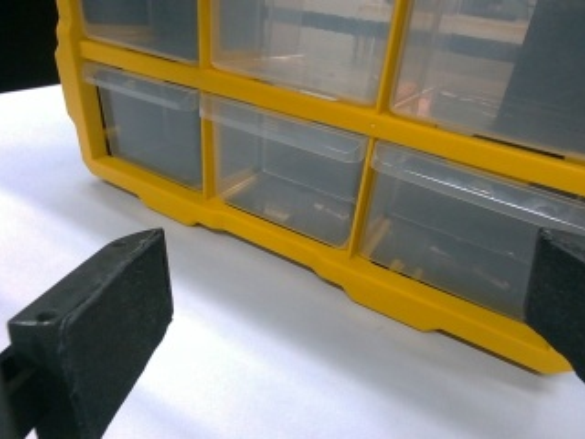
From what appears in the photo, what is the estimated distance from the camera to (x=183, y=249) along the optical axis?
291 millimetres

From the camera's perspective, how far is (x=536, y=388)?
0.206m

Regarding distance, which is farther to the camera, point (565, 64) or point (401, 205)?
point (401, 205)

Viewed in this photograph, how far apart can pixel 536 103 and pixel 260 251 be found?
0.196 m

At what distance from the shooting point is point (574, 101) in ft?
0.532

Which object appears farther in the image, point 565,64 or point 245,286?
point 245,286

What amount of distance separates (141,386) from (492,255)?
0.193 metres

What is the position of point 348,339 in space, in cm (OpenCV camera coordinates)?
(3.2, 6.9, 22.8)

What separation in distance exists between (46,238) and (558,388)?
13.32 inches

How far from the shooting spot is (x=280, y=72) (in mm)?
234

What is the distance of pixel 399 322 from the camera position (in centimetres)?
24.2

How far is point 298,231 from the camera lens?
277 millimetres

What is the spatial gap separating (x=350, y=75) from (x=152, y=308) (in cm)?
16.9

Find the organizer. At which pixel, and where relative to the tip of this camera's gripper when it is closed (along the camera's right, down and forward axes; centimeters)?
[366, 110], offset (2.5, -6.4, 9.7)

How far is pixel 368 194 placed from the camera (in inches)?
9.15

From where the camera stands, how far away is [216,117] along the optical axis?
25.9 centimetres

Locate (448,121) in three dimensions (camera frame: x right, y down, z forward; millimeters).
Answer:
(77, -48, 192)

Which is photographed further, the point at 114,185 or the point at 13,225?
the point at 114,185
